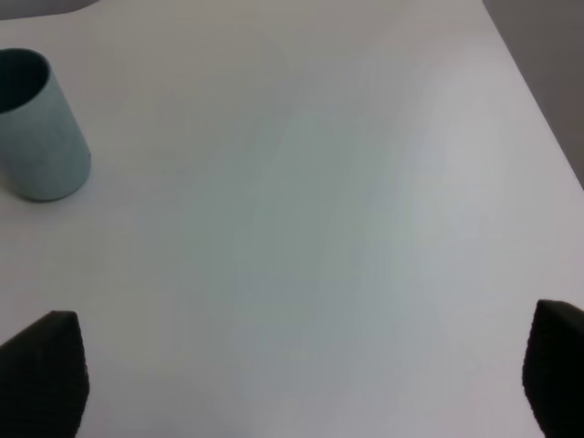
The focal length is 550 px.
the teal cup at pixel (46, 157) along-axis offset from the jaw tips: 11.4 in
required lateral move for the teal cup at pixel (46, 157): Left
